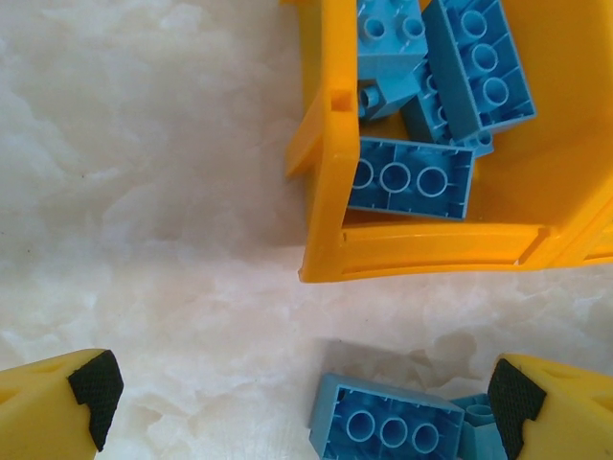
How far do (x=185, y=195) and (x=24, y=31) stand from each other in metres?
0.101

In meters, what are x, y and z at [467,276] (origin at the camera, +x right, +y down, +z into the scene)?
(0.092, 0.024, 0.205)

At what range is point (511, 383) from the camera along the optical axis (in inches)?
3.34

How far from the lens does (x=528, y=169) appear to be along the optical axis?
16.2cm

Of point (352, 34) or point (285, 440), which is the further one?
point (285, 440)

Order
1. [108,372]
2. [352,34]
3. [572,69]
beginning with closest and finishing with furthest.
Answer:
[108,372] → [352,34] → [572,69]

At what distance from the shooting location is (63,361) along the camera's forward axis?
3.24 inches

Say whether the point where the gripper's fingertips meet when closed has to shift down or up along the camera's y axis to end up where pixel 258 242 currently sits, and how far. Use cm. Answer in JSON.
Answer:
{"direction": "up", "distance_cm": 3.0}

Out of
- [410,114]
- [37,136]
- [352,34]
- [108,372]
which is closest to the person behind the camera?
[108,372]

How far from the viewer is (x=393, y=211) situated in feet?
0.539

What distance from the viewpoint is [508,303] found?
0.209m

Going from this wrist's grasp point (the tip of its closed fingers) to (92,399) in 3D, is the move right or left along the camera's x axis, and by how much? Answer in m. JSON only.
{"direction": "left", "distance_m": 0.047}

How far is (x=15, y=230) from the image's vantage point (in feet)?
0.519

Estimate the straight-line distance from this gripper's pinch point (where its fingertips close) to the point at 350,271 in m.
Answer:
0.068

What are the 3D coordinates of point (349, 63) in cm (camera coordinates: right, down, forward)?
(1.5, -5.1, 11.4)

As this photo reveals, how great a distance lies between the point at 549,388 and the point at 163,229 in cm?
15.2

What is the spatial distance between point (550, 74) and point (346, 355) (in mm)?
151

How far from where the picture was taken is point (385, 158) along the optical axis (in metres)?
0.165

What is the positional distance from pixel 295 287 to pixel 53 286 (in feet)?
0.348

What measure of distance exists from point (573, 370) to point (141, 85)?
0.191 metres

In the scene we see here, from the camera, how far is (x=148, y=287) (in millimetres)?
168

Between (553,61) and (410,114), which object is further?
(410,114)

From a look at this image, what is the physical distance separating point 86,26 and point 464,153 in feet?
0.592

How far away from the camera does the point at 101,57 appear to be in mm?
172

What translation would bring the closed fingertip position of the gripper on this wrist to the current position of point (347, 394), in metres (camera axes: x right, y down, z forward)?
(0.020, 0.038, 0.075)

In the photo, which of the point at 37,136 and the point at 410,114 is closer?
the point at 37,136

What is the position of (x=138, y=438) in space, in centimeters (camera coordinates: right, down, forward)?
(-7.0, 8.9, 16.1)
